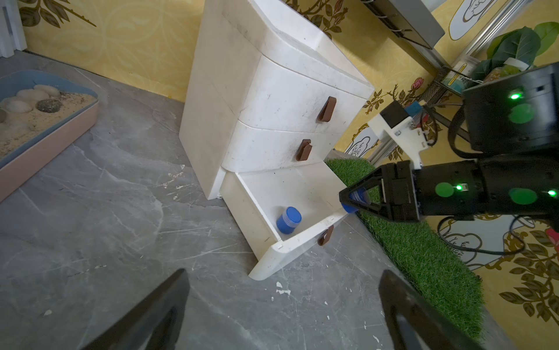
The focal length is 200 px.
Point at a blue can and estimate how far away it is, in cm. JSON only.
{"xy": [290, 219], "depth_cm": 33.0}
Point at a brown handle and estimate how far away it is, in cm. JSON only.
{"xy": [325, 115], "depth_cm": 30.7}
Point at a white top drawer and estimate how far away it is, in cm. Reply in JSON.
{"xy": [286, 99], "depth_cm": 24.7}
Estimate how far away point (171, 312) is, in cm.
8.5
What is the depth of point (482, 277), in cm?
57.8
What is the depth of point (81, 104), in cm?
29.4
